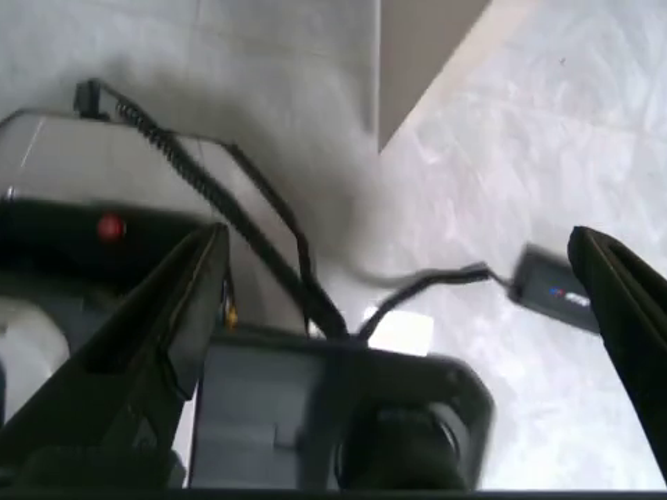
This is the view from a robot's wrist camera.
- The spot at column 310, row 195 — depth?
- That's 83.9 centimetres.
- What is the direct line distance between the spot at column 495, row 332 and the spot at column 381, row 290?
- About 23.5 centimetres, straight-line.
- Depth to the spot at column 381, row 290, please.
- Looks like 85.2 centimetres.
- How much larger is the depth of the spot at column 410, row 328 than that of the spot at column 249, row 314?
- 25.7 centimetres more distance.
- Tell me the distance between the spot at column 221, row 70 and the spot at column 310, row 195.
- They're about 27.0 centimetres apart.
